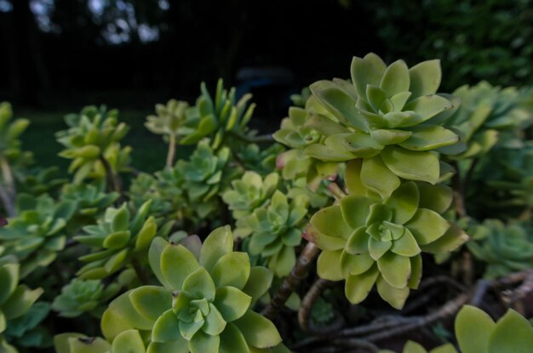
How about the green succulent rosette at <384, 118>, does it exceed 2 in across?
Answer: Yes
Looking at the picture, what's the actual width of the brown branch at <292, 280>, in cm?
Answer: About 1.0 cm
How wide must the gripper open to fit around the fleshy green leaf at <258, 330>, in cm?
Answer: About 2.0 cm
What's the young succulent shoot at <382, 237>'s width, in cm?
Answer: About 9.9 cm
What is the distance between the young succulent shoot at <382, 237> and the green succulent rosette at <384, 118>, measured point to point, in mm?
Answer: About 77 mm
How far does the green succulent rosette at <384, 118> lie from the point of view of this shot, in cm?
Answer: About 34.9 cm
